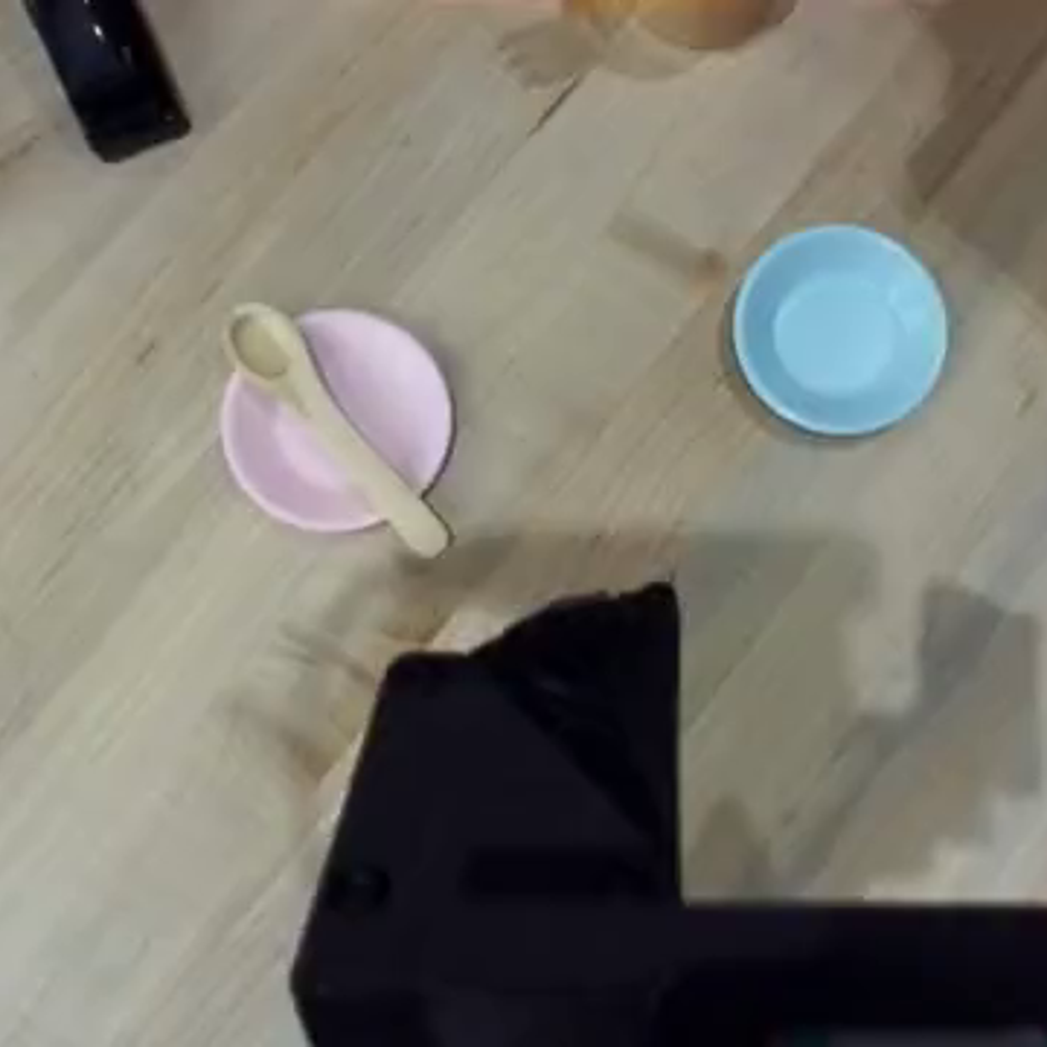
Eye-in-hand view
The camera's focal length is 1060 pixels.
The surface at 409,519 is 19 millimetres above the tabletop.
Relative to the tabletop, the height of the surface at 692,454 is 0 millimetres.
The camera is 384 millimetres above the tabletop.
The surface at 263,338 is 16 millimetres above the tabletop.
